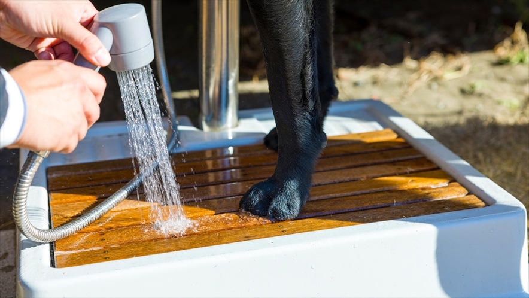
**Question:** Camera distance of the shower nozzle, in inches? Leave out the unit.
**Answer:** 34.8

